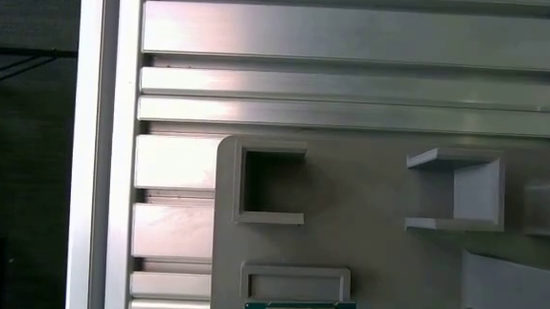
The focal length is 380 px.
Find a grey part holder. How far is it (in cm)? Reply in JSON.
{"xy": [469, 196], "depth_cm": 19.9}
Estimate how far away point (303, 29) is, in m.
0.223
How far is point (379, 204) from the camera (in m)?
0.215
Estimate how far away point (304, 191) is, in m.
0.214
